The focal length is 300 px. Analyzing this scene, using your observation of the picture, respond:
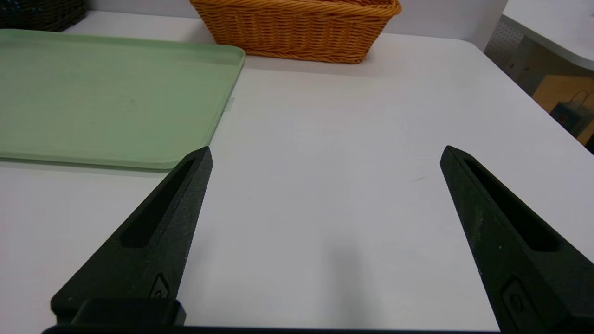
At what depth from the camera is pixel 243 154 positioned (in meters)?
0.285

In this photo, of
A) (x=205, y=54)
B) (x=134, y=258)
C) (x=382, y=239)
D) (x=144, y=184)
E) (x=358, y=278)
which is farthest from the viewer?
(x=205, y=54)

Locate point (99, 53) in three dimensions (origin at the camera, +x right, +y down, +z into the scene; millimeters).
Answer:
(-284, -165, 424)

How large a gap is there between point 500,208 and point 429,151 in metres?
0.231

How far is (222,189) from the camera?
251 millimetres

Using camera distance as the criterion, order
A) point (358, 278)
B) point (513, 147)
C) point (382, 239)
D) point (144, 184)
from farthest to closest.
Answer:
point (513, 147)
point (144, 184)
point (382, 239)
point (358, 278)

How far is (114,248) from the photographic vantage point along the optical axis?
0.071 meters

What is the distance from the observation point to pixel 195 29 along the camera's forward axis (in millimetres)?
526

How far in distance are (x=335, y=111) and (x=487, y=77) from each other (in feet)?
0.885

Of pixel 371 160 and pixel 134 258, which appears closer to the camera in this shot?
pixel 134 258

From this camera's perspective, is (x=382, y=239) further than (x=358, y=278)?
Yes

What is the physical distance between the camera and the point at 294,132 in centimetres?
31.5

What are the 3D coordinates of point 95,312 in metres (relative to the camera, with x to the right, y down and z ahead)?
(-0.037, 0.026, 0.054)

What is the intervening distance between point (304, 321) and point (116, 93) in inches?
12.97

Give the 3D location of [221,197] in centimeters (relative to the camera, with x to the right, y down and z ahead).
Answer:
(-6.3, 2.3, 24.4)

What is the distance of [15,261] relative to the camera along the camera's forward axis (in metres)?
0.193

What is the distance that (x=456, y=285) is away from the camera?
0.652ft

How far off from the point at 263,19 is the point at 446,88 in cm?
26.6

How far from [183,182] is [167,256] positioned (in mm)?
25

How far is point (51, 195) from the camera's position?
234mm

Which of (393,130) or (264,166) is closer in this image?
(264,166)

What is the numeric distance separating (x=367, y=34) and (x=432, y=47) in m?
0.195

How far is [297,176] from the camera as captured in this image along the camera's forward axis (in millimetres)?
268
